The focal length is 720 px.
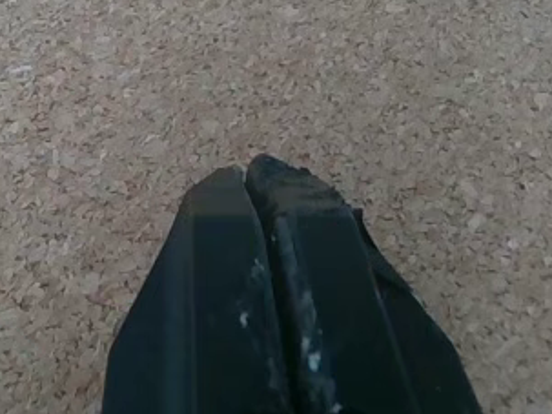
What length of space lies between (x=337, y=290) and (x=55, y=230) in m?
0.05

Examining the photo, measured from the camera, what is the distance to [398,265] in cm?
10.5

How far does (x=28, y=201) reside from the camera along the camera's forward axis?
0.358 ft

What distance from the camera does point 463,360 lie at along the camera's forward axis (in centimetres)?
9.8

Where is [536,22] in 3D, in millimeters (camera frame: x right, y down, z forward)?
(46, -33, 130)

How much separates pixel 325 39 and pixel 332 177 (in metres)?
0.03

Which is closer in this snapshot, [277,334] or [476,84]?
[277,334]

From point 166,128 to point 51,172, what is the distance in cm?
2.0

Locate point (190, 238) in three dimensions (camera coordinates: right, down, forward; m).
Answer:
(-0.009, 0.003, 0.078)

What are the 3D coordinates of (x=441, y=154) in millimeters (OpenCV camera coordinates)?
(25, -8, 115)

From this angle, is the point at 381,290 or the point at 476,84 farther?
the point at 476,84

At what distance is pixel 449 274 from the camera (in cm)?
10.5

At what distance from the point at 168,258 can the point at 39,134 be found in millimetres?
49

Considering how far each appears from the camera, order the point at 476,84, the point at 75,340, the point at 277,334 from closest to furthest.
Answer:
1. the point at 277,334
2. the point at 75,340
3. the point at 476,84

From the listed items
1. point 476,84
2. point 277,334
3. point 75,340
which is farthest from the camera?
point 476,84

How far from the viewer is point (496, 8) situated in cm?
13.1

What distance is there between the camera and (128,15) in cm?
13.0

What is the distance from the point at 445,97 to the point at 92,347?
6.8cm

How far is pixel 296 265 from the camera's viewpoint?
0.07 m

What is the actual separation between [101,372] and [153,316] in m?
0.03

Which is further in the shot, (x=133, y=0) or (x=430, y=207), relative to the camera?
(x=133, y=0)

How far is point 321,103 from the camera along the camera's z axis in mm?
120

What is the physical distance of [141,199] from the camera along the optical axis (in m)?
0.11
